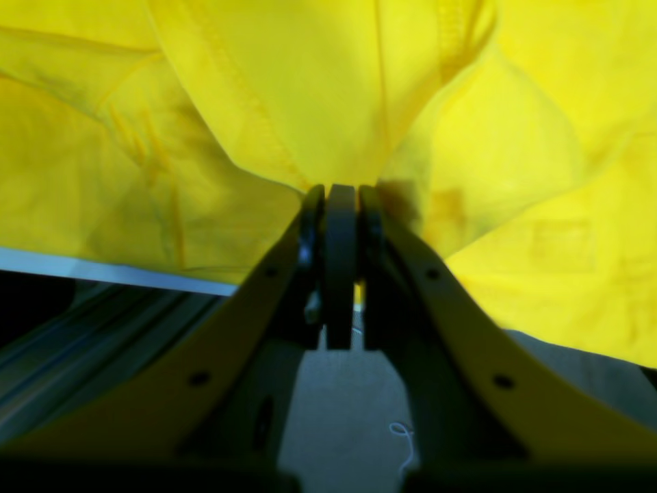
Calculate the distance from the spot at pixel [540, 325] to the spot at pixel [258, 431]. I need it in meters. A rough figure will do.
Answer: Close to 0.16 m.
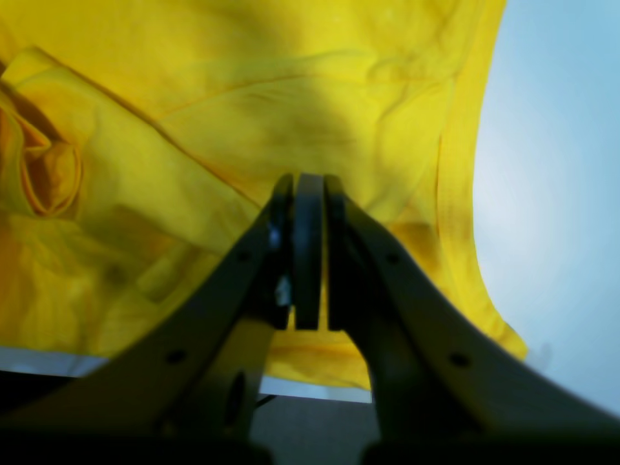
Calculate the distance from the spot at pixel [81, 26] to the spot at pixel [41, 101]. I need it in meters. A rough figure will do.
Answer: Close to 0.04 m.
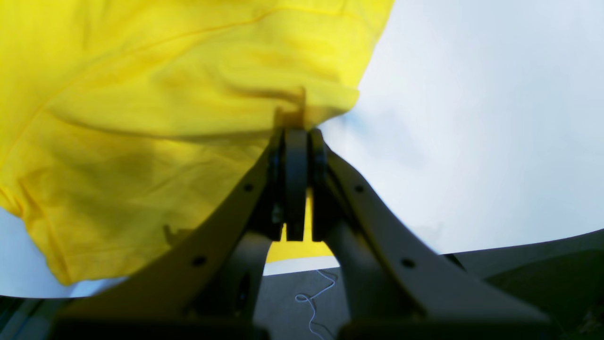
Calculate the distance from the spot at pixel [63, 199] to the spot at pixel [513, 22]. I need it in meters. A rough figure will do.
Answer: Close to 0.26 m.
